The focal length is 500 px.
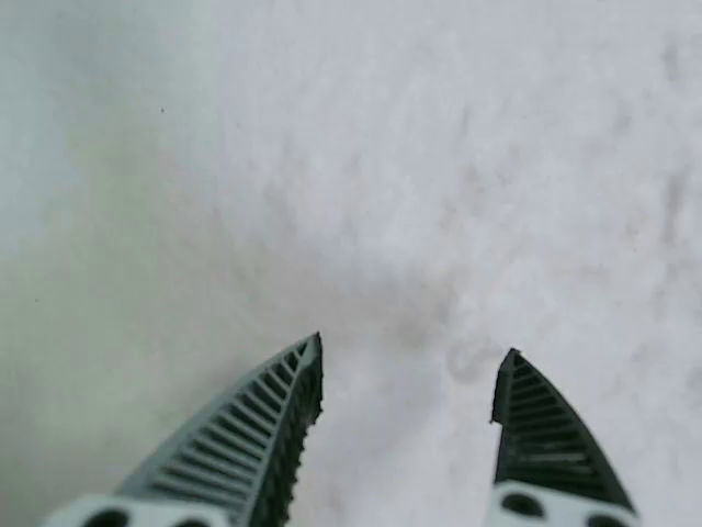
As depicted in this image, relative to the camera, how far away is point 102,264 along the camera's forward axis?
0.497ft

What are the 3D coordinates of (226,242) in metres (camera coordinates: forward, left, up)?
(0.147, 0.033, 0.004)

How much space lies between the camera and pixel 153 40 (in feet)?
0.489

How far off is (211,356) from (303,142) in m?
0.068

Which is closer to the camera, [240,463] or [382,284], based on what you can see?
[240,463]

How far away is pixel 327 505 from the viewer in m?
0.144

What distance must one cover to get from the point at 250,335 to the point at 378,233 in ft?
0.157

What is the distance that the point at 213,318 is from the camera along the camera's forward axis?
148 mm

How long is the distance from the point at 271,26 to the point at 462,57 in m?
0.055

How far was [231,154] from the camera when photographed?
147mm

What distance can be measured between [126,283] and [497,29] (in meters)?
0.129

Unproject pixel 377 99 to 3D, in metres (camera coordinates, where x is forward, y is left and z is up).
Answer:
(0.141, -0.011, 0.045)

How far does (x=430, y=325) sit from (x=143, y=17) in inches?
4.88

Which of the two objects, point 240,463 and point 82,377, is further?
point 82,377

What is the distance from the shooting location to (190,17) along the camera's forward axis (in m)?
0.148

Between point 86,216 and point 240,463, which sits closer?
point 240,463

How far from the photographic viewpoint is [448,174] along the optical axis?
13.9 centimetres

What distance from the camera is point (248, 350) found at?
14.7cm

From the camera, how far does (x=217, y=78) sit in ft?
0.482

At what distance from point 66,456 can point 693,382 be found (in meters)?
0.181

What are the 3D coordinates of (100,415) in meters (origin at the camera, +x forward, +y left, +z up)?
(0.152, 0.073, -0.048)
